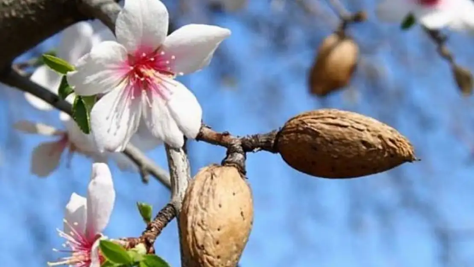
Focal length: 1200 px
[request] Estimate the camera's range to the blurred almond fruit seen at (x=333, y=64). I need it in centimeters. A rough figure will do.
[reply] Its depth is about 54cm.
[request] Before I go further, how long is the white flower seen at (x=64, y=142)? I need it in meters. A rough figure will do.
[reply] Roughly 0.04m at its longest.
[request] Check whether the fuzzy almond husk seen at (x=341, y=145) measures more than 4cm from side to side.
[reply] nope
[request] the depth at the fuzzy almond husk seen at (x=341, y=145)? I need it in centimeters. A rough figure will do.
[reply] 32cm, roughly.
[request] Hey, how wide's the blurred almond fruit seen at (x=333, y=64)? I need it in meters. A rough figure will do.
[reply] About 0.02m across.
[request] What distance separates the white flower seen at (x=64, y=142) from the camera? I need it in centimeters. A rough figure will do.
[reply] About 41cm.
